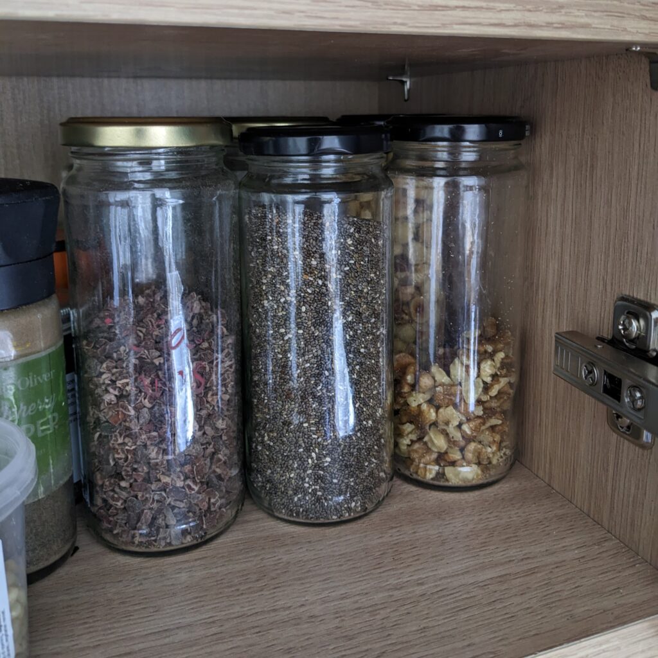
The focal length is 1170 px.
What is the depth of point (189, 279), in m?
0.48
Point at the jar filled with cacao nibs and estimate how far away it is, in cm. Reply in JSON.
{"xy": [157, 329], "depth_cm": 47.3}
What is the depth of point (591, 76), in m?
0.49
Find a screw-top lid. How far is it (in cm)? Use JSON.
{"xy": [145, 132], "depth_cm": 44.9}
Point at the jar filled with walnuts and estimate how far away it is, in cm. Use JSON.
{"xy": [455, 294], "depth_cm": 53.2}
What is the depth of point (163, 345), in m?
0.47
